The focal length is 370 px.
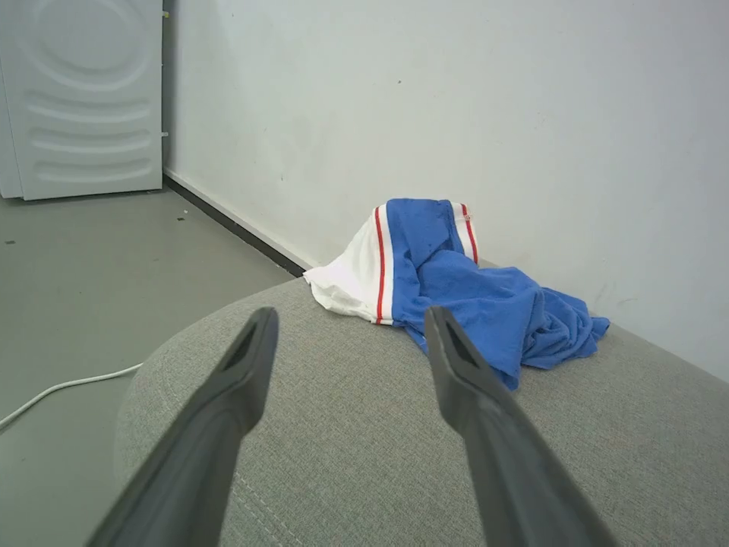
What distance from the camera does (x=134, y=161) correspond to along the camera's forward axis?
132.7cm

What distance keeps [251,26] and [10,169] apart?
859mm

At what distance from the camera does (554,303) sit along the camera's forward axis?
0.435 meters

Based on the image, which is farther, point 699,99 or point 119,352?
point 119,352

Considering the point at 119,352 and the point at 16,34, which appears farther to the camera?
the point at 16,34

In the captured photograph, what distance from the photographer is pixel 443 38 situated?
2.254 ft

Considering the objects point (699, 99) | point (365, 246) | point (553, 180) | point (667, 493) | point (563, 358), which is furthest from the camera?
point (553, 180)

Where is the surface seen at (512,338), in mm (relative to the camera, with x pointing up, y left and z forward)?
(-52, -118, 303)

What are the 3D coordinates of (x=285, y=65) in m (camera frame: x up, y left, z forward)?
(0.543, 0.209, 0.957)

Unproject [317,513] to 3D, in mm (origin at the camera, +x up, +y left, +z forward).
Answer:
(-141, 28, 220)

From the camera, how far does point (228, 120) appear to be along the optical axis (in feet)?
3.865

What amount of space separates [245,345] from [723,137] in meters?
0.682

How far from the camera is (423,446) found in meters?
0.262

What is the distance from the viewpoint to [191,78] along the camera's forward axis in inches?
48.82

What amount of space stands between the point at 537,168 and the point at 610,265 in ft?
0.672

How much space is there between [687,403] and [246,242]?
1.228m

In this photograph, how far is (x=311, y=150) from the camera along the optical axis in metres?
0.981

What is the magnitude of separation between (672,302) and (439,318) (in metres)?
0.664

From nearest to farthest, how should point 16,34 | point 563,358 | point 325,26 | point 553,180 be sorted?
point 563,358, point 553,180, point 325,26, point 16,34

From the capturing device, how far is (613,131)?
1.850 ft

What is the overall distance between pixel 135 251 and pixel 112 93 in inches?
20.92

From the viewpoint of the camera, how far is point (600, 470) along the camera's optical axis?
26.2 cm

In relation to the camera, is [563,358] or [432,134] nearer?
[563,358]
